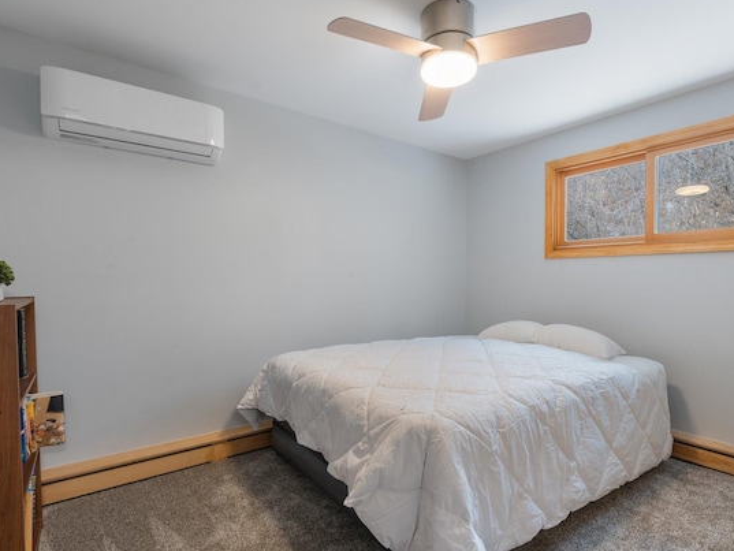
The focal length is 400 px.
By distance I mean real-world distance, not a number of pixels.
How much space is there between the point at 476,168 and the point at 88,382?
3556 millimetres

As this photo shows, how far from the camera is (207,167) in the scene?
264cm

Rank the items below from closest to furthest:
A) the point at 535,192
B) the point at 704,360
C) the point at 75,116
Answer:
the point at 75,116, the point at 704,360, the point at 535,192

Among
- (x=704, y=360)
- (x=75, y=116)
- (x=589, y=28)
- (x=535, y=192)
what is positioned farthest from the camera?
(x=535, y=192)

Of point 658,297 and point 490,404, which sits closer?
point 490,404

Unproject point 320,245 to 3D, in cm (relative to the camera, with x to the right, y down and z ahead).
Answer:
(-35, -23, 311)

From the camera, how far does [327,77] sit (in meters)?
2.48

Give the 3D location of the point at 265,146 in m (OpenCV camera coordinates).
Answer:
(-0.71, -0.91, 2.87)

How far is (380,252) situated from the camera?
346 cm

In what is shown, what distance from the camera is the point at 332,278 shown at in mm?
3179

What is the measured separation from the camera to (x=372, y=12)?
6.08ft

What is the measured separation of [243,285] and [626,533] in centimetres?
251

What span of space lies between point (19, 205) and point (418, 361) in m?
2.22

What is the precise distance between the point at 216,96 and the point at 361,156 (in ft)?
3.82

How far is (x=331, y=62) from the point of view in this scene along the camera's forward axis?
230 centimetres

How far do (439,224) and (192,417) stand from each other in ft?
8.60

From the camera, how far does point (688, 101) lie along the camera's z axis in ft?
8.21

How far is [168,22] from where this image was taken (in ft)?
6.61

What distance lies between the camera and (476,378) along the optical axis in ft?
6.17

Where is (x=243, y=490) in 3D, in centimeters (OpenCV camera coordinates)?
(-66, 116, 221)

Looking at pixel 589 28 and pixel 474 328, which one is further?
pixel 474 328

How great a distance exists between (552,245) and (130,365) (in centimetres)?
318

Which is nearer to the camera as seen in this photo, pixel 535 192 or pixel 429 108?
pixel 429 108
